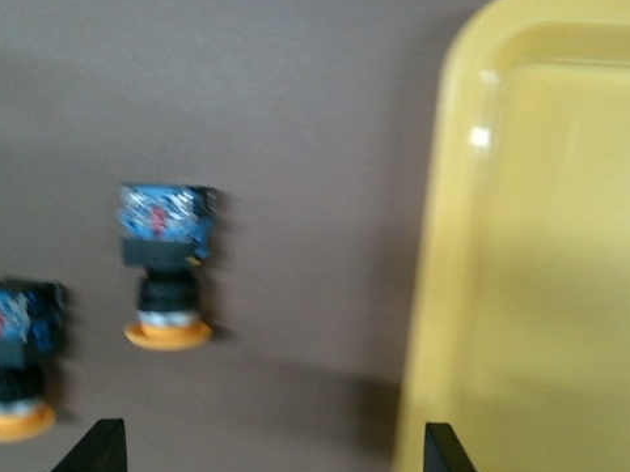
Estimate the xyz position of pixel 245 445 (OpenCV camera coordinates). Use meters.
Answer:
(-0.037, 0.112, 0.266)

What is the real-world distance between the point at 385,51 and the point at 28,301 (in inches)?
8.30

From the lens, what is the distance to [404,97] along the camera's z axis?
229 mm

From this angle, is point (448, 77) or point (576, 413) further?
point (576, 413)

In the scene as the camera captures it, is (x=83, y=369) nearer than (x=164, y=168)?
No

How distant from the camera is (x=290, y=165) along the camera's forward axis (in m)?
0.24

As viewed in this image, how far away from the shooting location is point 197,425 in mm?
269

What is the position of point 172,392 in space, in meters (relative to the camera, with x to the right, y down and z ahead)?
(-0.077, 0.085, 0.270)

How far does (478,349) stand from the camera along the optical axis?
23.8 centimetres

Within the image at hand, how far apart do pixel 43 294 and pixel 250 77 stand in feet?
0.51

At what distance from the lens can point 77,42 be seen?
25.1cm

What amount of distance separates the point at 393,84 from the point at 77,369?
224 mm

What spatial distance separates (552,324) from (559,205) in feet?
0.18

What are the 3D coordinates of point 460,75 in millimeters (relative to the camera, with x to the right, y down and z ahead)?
(57, -63, 199)

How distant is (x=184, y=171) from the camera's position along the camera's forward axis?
25.2 cm

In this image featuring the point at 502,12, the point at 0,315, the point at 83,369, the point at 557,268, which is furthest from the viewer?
the point at 83,369

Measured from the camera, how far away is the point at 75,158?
0.26 metres

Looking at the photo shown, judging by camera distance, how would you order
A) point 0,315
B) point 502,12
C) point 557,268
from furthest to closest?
point 0,315 > point 557,268 > point 502,12

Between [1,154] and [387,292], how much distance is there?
213 mm

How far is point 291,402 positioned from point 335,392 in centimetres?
2.4

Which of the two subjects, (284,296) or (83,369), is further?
(83,369)

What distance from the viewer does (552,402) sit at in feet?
0.78

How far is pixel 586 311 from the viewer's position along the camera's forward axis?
0.23 m
